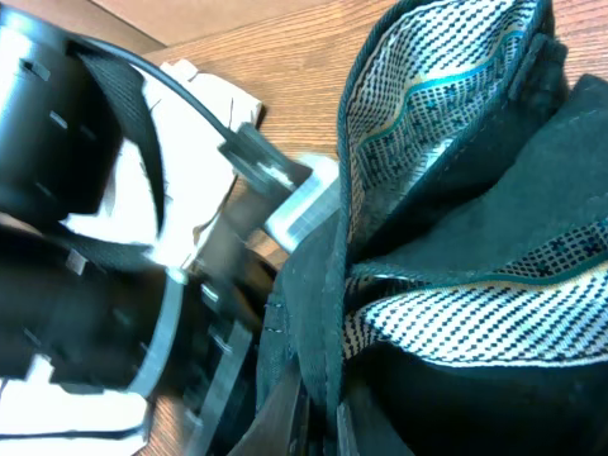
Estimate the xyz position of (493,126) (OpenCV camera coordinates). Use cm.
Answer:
(6.5, -3.5, 13.7)

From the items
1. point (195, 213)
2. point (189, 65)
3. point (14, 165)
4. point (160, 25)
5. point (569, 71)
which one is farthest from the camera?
point (160, 25)

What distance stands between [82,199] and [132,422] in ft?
0.990

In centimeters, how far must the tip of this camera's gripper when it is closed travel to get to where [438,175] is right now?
8.2

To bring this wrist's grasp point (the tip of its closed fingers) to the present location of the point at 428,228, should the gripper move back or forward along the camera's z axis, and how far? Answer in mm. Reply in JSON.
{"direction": "forward", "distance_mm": 48}

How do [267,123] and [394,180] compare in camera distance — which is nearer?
[394,180]

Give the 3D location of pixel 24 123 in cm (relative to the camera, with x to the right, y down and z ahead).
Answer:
(-8.7, -3.2, 13.0)

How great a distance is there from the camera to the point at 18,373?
149mm

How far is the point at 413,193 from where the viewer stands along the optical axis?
14.0cm

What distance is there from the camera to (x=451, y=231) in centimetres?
13.6

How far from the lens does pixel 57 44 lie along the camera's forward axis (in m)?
0.130

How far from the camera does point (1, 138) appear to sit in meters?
0.129

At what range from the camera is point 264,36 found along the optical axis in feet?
1.614

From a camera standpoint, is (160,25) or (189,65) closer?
(189,65)

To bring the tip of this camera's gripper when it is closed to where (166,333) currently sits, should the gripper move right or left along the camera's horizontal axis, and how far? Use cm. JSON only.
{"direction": "left", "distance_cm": 5.7}

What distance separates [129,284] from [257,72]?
371 millimetres

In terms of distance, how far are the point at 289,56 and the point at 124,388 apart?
37.9 centimetres

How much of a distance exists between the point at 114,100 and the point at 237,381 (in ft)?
0.364

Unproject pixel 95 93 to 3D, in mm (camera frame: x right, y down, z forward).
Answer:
(-70, -45, 139)

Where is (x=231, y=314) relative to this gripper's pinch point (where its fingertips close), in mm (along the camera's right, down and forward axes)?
(-34, 1, 76)

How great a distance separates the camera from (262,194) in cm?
17.4

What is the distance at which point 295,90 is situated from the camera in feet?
1.360

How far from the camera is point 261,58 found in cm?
47.9

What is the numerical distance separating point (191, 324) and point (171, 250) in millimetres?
254

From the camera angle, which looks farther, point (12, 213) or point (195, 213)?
point (195, 213)

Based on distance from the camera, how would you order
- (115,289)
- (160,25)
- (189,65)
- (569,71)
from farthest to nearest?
(160,25) → (189,65) → (569,71) → (115,289)

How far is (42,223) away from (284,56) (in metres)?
0.359
